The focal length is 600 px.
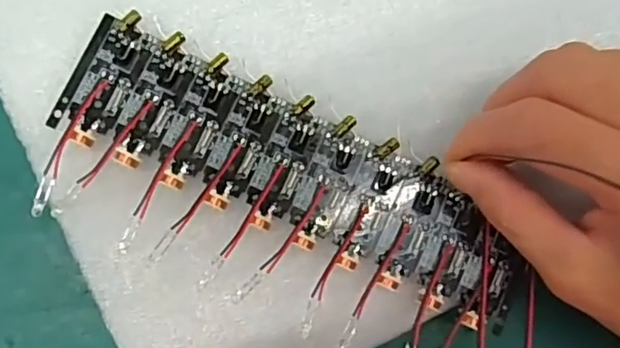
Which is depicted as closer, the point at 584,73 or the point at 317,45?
the point at 584,73

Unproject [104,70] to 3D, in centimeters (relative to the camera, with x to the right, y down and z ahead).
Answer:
(-6.7, -3.4, 19.1)

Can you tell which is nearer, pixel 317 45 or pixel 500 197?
pixel 500 197

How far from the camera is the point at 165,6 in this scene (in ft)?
0.66

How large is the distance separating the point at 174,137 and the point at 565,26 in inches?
5.70

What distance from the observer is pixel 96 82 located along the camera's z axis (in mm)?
191

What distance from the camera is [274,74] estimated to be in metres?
0.20

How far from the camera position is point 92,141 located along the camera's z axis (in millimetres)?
188

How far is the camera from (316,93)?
0.20m

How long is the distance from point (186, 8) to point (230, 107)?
3.7 centimetres

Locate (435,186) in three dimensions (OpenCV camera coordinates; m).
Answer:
(0.043, 0.004, 0.206)

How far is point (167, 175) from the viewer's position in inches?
7.43

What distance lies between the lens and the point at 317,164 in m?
0.20

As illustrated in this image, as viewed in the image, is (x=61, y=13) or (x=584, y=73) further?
(x=61, y=13)

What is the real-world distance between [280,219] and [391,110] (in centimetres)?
5.4

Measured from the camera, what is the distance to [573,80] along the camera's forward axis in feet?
0.57

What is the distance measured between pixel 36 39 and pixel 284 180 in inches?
3.74

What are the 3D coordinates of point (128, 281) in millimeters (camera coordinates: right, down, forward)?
(-60, 35, 194)

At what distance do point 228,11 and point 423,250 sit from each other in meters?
0.10

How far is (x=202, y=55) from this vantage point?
0.648 ft

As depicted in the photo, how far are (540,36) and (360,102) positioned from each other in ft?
0.23
